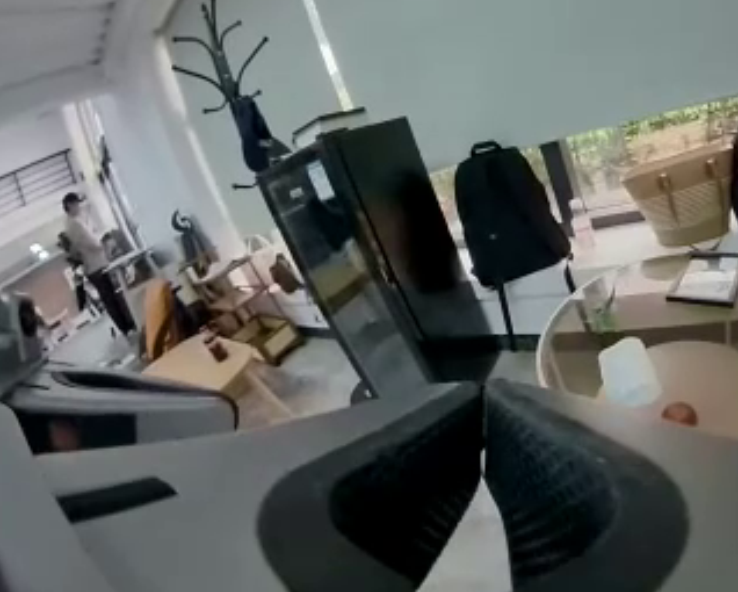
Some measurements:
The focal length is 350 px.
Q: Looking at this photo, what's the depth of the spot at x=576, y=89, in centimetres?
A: 90.7 cm
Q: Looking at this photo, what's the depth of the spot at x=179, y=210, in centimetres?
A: 320.5 cm
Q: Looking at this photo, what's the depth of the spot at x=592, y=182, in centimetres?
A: 124.0 cm
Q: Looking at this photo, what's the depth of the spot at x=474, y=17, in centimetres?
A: 99.1 cm
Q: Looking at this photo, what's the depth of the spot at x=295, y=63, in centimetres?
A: 169.3 cm
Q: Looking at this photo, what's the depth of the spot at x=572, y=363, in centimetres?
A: 71.9 cm
